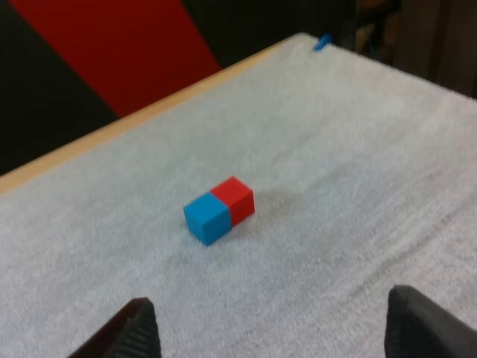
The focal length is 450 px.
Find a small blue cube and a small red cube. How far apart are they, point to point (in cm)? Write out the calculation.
Small blue cube: pixel (207, 215), depth ≈ 49.8 cm
Small red cube: pixel (232, 192), depth ≈ 52.1 cm
Offset across the image ≈ 3.7 cm
Depth offset = 52.1 - 49.8 = 2.3 cm
Distance = √(offset across the image² + depth offset²) = √(3.7² + 2.3²) = 4.4 cm
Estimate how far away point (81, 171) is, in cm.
63.9
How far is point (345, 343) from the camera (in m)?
0.418
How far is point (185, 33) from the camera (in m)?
1.041
